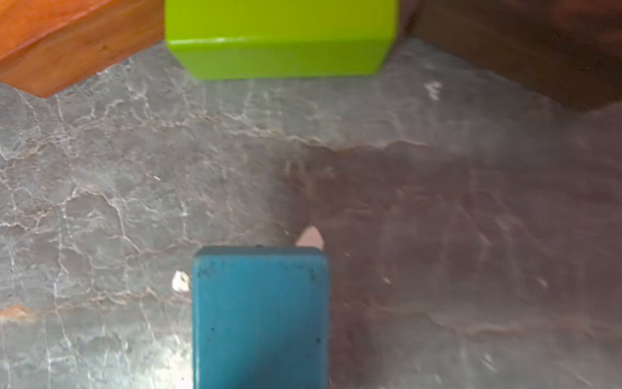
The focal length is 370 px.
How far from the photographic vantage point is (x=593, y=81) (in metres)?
0.116

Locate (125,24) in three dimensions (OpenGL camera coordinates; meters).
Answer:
(-0.058, 0.049, -0.112)

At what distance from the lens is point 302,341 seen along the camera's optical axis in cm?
8.0

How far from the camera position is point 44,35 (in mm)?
101

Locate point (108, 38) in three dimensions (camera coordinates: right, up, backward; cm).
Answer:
(-6.5, 4.6, -11.4)

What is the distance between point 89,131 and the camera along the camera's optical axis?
129mm

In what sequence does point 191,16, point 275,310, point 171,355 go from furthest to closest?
point 171,355
point 191,16
point 275,310

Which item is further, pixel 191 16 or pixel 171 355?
pixel 171 355

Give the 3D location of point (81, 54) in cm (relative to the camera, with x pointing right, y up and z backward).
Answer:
(-7.5, 4.2, -11.5)

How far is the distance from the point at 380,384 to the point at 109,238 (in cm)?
10.7

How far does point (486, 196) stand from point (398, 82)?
4.4 cm

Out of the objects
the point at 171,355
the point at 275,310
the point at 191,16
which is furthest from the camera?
the point at 171,355

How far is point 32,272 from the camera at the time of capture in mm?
127

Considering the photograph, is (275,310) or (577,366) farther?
(577,366)

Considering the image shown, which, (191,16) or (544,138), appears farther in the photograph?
(544,138)

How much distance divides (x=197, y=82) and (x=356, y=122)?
0.056 meters

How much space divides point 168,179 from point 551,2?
4.62 inches

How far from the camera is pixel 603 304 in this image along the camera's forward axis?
0.130 m

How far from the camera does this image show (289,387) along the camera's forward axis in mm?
79

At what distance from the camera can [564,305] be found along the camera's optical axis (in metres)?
0.130

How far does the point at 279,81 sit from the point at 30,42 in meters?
0.076

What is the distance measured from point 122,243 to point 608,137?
16.1 cm

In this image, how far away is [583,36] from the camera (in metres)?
0.107
